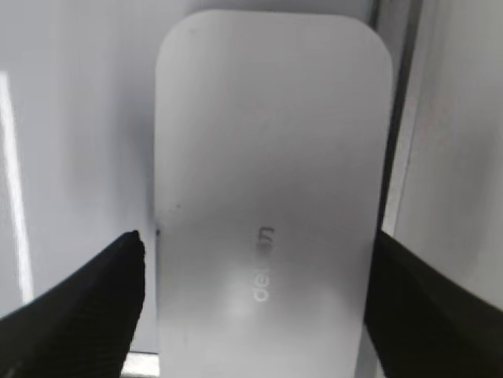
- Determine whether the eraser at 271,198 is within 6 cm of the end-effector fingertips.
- Yes
